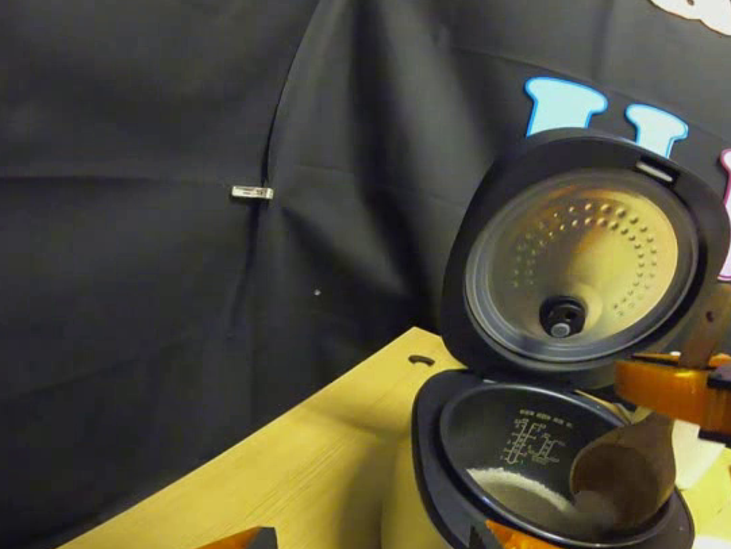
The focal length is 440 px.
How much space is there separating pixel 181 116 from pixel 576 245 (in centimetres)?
68.8

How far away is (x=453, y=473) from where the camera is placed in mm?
232

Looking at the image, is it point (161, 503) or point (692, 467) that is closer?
point (161, 503)

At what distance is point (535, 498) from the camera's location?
1.127 feet

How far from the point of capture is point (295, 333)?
98.1cm

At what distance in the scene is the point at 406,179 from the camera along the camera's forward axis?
87.4 centimetres

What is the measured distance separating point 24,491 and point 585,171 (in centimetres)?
95.0

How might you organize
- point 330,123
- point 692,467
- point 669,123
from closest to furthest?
point 692,467 < point 669,123 < point 330,123

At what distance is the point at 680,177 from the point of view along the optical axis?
0.813 feet

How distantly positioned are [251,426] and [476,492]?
0.91 meters

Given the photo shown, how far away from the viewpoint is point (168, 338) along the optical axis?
2.614 feet

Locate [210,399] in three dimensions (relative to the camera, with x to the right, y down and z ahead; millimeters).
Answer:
(-369, 323, 928)

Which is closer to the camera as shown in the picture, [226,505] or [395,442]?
[226,505]

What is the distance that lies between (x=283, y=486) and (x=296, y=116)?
33.12 inches

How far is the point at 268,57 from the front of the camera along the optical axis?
2.650 ft

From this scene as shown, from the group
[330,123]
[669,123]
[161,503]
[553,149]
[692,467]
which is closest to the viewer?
[553,149]

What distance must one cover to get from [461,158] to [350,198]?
0.25 meters

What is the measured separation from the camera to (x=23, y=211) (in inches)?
18.83

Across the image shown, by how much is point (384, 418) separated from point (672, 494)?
0.37m

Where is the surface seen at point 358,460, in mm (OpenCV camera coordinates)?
(-8, 231, 435)

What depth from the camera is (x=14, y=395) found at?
19.49 inches

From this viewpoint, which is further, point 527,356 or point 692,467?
point 692,467

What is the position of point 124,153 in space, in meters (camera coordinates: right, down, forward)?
(-0.393, -0.243, 0.613)
